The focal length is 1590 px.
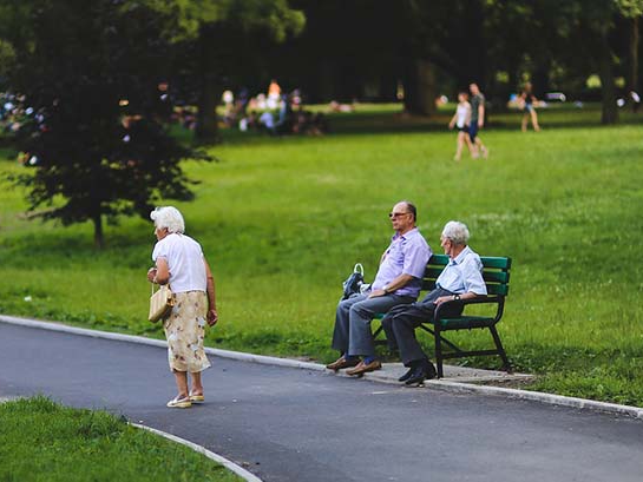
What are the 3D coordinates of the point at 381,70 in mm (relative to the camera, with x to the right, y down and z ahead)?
(2811, -7992, 74070)

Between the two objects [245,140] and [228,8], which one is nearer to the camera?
[228,8]

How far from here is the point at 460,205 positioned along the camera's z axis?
1169 inches

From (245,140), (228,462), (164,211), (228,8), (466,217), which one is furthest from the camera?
(245,140)

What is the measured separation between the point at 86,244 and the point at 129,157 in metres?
2.21

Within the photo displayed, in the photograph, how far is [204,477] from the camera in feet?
30.1

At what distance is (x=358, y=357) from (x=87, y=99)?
15.6 meters

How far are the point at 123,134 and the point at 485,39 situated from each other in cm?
3541

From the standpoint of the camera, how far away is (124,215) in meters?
32.1

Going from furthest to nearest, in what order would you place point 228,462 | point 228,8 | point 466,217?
point 228,8 > point 466,217 > point 228,462

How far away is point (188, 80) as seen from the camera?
2971 centimetres

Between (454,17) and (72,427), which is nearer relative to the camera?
(72,427)

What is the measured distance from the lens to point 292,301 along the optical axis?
21405 millimetres

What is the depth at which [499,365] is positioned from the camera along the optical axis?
14285 millimetres

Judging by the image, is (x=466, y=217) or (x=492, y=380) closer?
(x=492, y=380)

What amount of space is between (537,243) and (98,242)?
30.3ft

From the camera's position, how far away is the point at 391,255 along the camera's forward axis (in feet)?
47.1

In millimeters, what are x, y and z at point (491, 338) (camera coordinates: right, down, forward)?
(1696, 978, 15833)

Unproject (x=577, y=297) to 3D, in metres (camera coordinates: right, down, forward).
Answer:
(3.15, 0.70, 19.52)

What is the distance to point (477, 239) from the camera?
2544 centimetres

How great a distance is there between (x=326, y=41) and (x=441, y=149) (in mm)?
17683

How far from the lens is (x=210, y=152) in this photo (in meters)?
47.8

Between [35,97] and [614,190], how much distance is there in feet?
35.7
